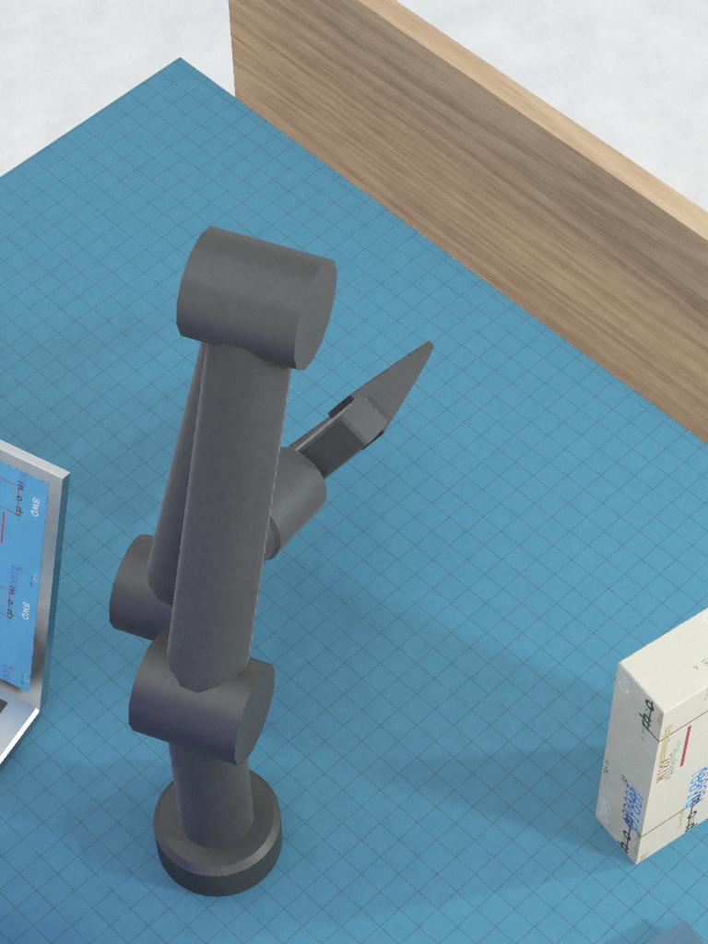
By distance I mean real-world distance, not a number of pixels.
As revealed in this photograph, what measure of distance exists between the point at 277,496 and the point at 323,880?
0.235m

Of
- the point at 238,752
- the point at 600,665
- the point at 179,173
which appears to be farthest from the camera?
the point at 179,173

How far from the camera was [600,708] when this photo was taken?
1493mm

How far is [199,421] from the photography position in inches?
47.52

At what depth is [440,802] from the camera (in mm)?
1454

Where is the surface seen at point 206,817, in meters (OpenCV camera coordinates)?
(-0.086, 0.202, 1.367)

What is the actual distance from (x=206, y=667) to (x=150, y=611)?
99 mm

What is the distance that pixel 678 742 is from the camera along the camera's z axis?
4.347 ft

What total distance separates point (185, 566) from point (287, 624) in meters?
0.297

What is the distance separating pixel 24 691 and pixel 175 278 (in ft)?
1.218

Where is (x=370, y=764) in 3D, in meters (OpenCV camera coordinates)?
(0.010, 0.184, 1.471)

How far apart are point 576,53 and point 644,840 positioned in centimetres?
175.7

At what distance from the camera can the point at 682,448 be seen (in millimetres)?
1616

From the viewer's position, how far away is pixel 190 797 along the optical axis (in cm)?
135.4

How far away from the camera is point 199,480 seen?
1.216 meters

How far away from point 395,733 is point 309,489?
0.560ft

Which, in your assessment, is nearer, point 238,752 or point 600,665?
point 238,752

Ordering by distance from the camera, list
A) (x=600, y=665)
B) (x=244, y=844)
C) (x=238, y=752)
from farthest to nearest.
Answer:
(x=600, y=665)
(x=244, y=844)
(x=238, y=752)

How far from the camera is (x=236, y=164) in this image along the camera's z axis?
5.843ft

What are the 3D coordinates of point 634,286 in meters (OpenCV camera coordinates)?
(0.202, -0.134, 1.686)

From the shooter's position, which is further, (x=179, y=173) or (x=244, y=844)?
(x=179, y=173)

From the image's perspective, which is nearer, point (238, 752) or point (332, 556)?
point (238, 752)

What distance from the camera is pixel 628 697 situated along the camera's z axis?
1.314 metres
